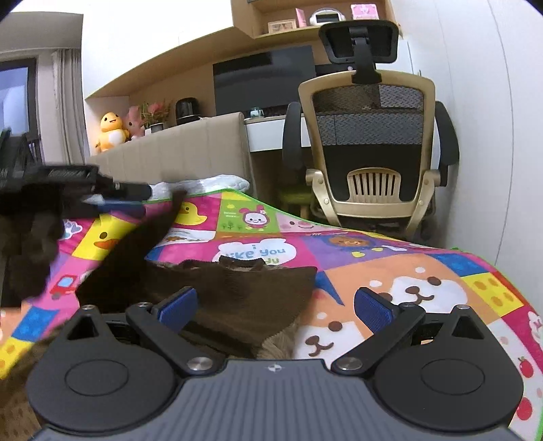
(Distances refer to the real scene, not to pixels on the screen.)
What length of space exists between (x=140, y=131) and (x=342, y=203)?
1761mm

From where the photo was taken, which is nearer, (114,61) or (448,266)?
(448,266)

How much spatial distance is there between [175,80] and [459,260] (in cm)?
207.0

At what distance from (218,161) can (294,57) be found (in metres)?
0.835

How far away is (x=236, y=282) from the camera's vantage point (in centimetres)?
31.5

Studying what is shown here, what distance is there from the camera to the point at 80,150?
1.954 metres

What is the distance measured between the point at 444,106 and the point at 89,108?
2.393 m

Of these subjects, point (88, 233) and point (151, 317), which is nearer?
point (151, 317)

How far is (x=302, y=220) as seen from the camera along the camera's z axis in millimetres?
841

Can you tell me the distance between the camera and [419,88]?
58.9 cm

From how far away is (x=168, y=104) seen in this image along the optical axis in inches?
66.59

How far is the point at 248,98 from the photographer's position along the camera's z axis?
1446 mm

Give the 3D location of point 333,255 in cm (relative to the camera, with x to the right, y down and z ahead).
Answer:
(9.3, 4.2, 40.6)

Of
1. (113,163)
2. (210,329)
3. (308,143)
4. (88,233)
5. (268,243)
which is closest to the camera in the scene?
(210,329)

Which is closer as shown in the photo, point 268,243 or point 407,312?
point 407,312

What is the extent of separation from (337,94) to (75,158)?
2.653 metres

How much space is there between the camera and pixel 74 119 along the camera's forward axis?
1.810m

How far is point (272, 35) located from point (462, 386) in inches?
66.52

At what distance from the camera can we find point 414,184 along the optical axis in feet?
2.559

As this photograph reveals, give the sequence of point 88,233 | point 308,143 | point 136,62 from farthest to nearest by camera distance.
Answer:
point 136,62 > point 308,143 > point 88,233

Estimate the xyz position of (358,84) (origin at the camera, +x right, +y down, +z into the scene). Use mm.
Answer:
(249, -442, 645)

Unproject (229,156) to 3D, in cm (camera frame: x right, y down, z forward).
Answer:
(-24.2, -37.8, 124.5)

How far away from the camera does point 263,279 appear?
1.055 ft
